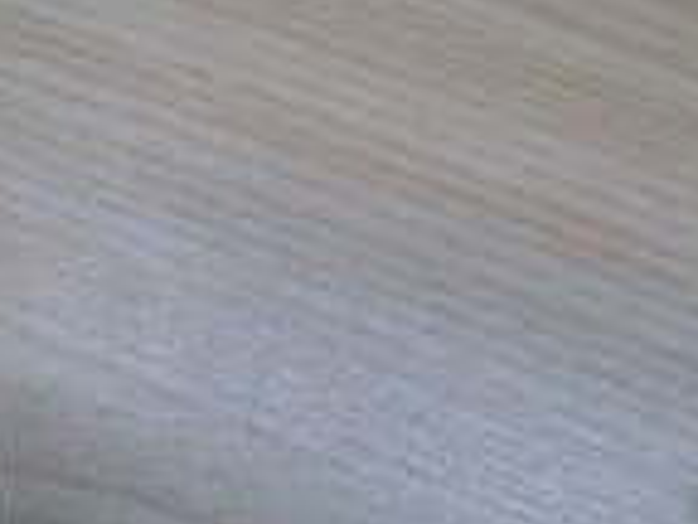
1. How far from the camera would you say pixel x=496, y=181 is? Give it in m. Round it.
~0.13 m
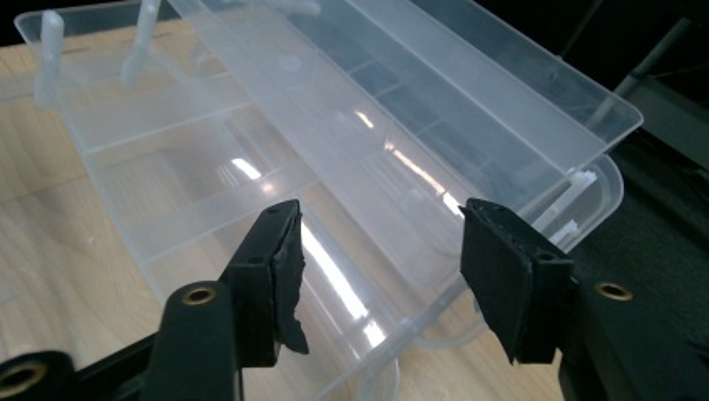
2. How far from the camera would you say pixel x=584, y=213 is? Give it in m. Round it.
~0.23 m
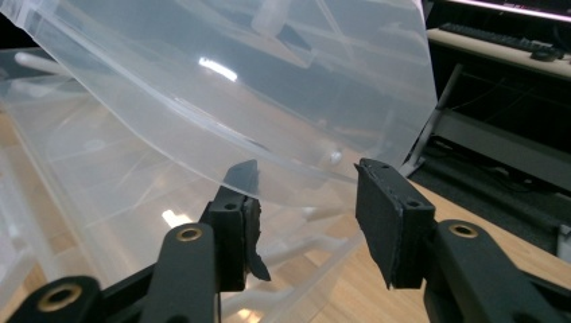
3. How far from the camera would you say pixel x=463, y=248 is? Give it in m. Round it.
~0.06 m
